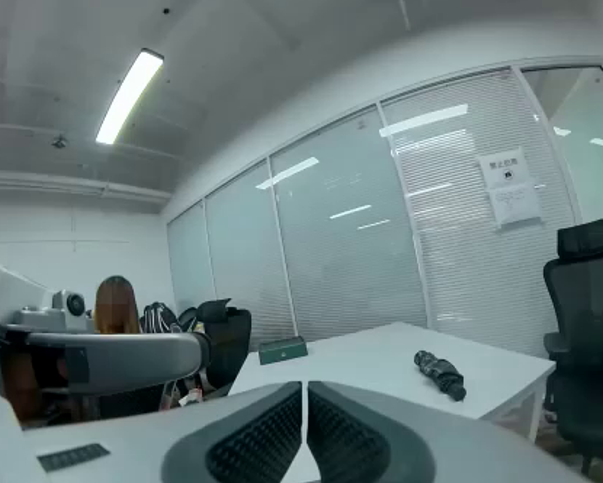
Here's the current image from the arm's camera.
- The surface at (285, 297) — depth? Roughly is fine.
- It's about 183 cm away.
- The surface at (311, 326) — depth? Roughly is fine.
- It's about 169 cm away.
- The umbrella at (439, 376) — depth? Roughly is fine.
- It's about 46 cm away.
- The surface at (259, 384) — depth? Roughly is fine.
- It's about 73 cm away.
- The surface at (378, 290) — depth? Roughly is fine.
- It's about 144 cm away.
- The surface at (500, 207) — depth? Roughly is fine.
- It's about 106 cm away.
